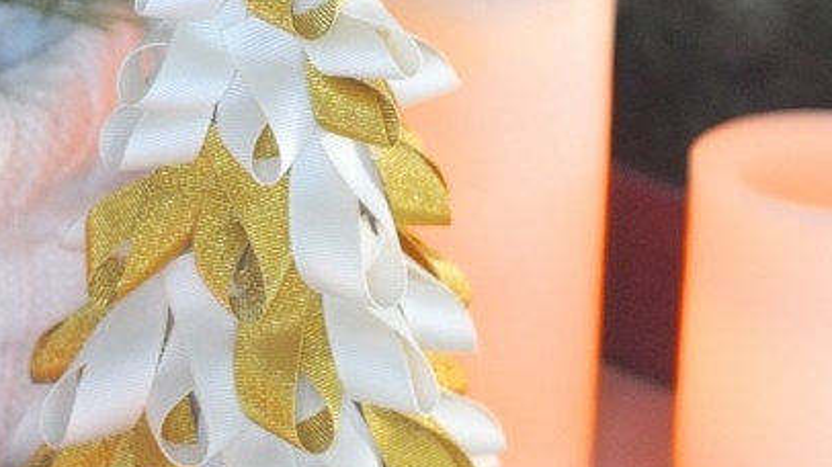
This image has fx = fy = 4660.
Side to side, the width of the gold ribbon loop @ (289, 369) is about 2 centimetres.
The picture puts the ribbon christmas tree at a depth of 109 centimetres.
